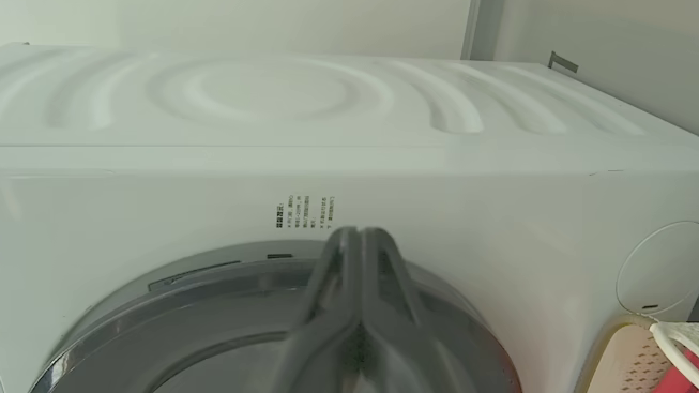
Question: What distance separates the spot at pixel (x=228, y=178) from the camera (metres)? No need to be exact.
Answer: The depth is 0.29 metres.

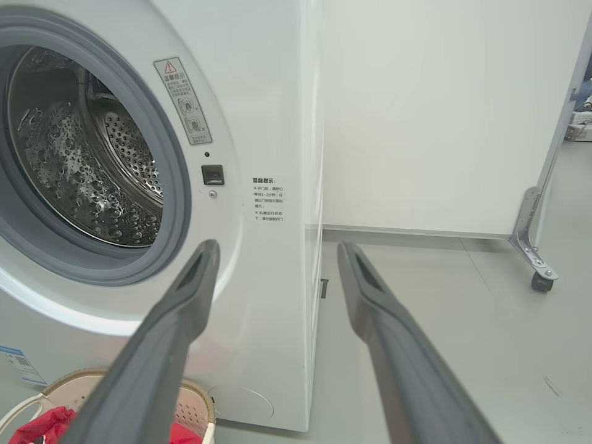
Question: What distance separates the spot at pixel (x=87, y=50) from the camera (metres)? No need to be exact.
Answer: The depth is 0.23 metres.

